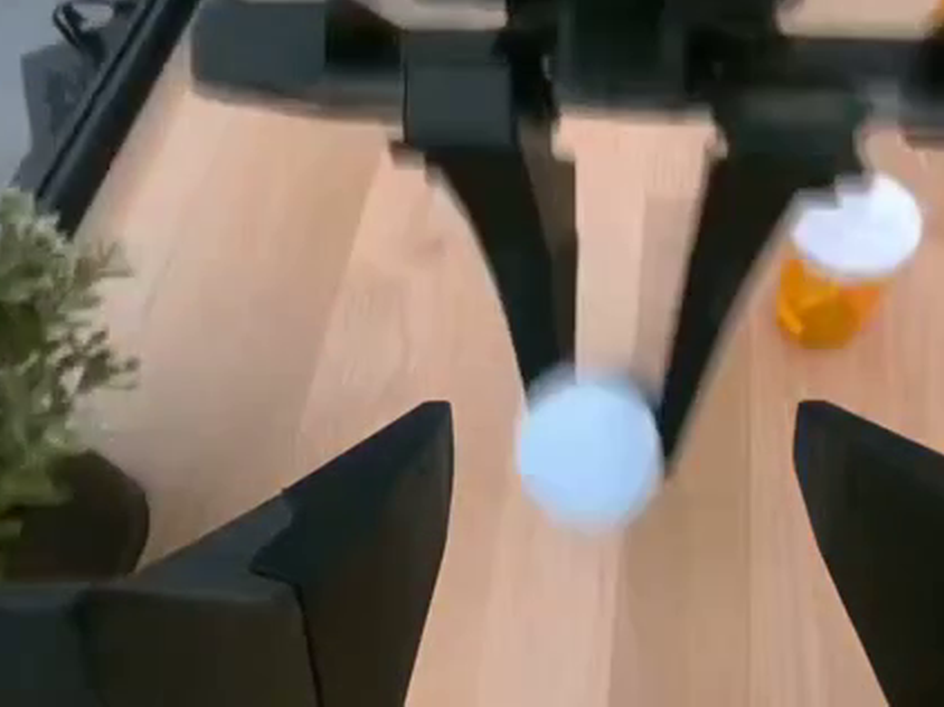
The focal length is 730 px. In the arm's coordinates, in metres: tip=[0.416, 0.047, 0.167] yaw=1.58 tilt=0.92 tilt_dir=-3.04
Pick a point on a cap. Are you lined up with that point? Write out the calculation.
Cap: pixel (591, 450)
Where the gripper would land if lowered straight down: (634, 484)
Offset right in the picture ~ -0.008 m
Offset up in the picture ~ 0.006 m
Picture right, in the arm's axes = (cos(yaw), sin(yaw)) = (cos(1.58), sin(1.58)) = (-0.009, 1.000)
Picture up, in the arm's axes = (-sin(yaw), cos(yaw)) = (-1.000, -0.009)
Move = offset right * picture right + offset up * picture up = -0.008 * (-0.009, 1.000) + 0.006 * (-1.000, -0.009) = (-0.006, -0.008) m
New position = tip + move = (0.416, 0.047) + (-0.006, -0.008) = (0.410, 0.039) m
Length of the move = sqrt((-0.006)**2 + (-0.008)**2) = 0.010 m
Lined up (within 0.02 m)? 0.010 < 0.02, so yes
